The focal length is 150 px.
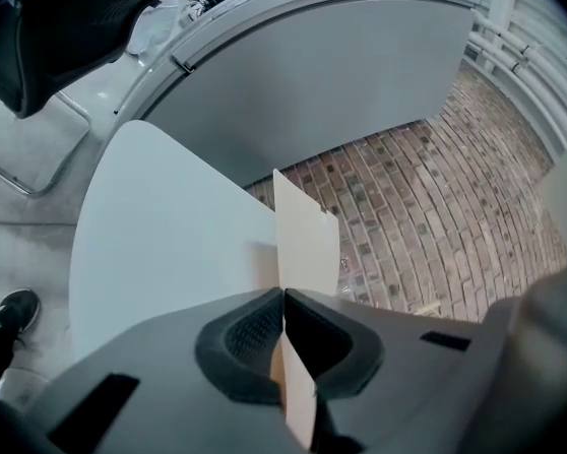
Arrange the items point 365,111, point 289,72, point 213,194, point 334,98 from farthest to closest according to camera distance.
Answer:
point 365,111
point 334,98
point 289,72
point 213,194

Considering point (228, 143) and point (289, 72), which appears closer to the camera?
point (289, 72)

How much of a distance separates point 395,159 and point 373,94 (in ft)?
1.005

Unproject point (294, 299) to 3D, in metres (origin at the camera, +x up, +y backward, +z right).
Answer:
(-0.048, -0.098, 0.007)

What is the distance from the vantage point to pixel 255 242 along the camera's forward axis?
0.165m

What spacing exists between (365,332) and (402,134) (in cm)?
84.7

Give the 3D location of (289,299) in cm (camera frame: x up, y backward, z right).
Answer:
(-5.0, -10.2, 0.4)

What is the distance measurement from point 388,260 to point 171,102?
813 mm

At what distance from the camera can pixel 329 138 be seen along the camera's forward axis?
51.6 cm

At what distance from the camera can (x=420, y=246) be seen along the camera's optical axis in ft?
1.493

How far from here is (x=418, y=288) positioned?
432 mm

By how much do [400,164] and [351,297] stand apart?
576 millimetres

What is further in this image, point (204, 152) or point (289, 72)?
point (204, 152)

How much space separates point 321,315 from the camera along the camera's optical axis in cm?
7.6

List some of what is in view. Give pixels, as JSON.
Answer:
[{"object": "folder", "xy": [304, 233]}]

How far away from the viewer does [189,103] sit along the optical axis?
27.1 centimetres

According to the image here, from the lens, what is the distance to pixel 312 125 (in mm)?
440

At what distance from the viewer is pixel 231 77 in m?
0.244
